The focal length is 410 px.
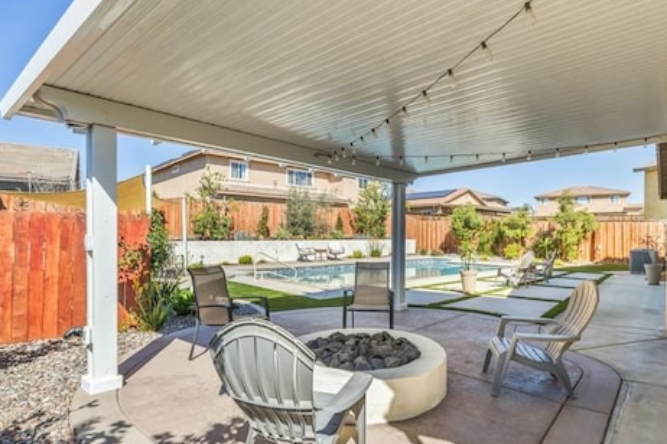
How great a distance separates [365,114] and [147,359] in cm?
397

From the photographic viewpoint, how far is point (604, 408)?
11.3ft

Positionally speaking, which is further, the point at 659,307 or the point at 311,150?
the point at 659,307

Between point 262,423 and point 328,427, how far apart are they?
44 centimetres

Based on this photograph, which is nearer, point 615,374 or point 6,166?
point 615,374

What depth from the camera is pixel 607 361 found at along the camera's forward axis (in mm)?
4763

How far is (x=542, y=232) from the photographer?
19.5 m

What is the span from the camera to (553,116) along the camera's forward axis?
4668mm

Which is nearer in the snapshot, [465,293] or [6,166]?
[465,293]

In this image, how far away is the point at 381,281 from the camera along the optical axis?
6.73 meters

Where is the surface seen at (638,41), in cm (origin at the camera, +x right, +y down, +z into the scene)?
(226, -134, 292)

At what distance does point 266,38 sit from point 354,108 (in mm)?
1724

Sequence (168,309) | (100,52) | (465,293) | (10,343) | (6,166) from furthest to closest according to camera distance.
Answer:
(6,166) > (465,293) > (168,309) > (10,343) > (100,52)

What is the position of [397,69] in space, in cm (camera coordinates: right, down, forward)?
(57, -131, 357)

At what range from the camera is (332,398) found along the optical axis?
2.67 metres

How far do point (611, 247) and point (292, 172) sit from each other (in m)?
18.9

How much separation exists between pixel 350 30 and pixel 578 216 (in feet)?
62.7

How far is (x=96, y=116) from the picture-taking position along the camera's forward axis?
4173 millimetres

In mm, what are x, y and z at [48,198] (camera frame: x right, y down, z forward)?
(-6075, -483, 9247)

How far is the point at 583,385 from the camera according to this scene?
3981 millimetres

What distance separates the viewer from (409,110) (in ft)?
15.3

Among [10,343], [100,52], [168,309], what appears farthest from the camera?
[168,309]

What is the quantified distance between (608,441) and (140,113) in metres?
5.27
